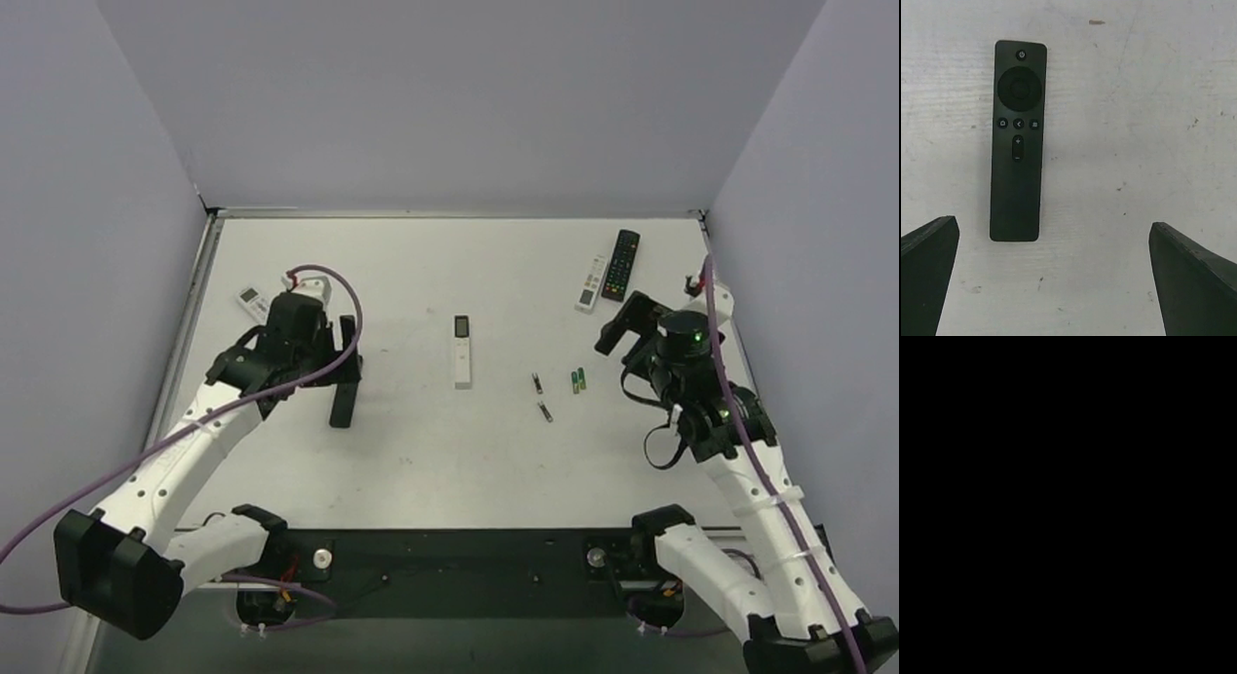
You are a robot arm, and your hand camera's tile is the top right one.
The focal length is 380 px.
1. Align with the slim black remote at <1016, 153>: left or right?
Left
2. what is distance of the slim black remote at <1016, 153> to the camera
Around 28.7 cm
